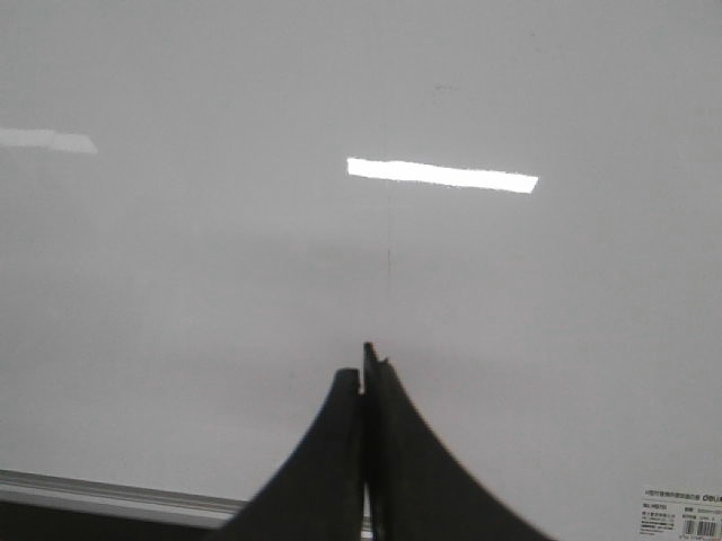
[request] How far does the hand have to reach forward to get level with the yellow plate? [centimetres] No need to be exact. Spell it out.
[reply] Yellow plate not found
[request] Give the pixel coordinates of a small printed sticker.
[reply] column 679, row 513
